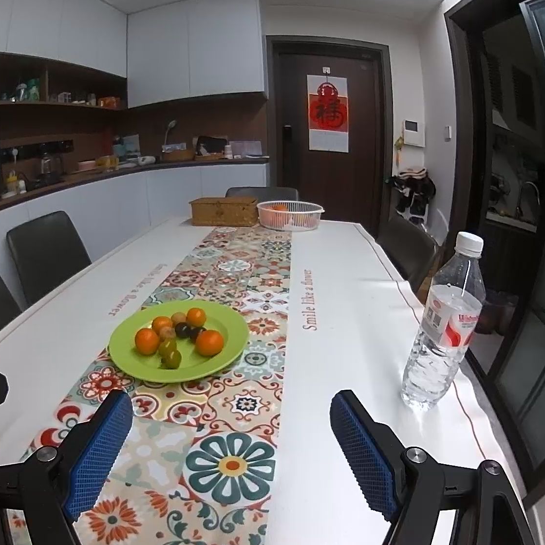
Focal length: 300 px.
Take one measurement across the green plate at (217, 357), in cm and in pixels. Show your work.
True size ≈ 21.8 cm
Edges: (109, 355), (248, 327)
Apparent size = √((248 - 109)² + (355 - 327)²) = 142 px
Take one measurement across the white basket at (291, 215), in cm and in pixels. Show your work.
True size ≈ 23.4 cm
Edges: (258, 216), (320, 216)
Apparent size = 320 - 258 = 62 px
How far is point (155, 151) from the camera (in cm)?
218.0
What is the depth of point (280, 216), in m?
1.036
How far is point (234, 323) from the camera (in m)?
0.490
